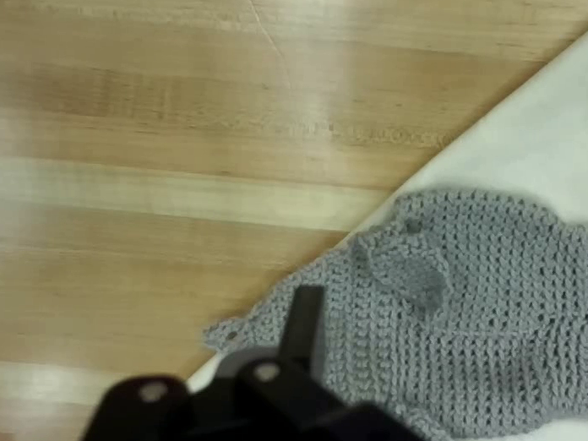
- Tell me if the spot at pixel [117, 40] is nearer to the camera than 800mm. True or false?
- True
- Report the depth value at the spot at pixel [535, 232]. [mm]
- 329mm
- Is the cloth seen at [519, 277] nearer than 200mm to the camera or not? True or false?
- False
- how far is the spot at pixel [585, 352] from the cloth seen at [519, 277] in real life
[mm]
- 59mm
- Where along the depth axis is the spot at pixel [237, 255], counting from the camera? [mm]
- 371mm
